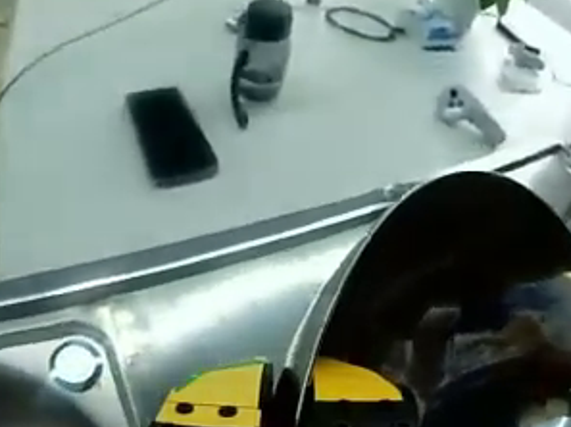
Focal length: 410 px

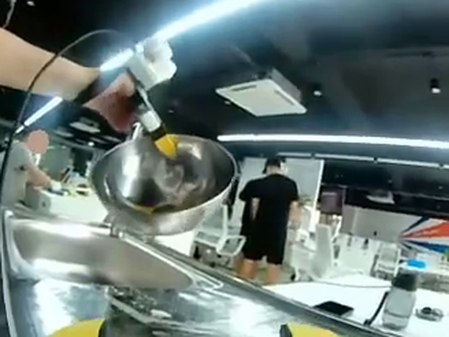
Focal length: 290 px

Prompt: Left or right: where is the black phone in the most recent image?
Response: right

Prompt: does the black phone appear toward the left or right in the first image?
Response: left

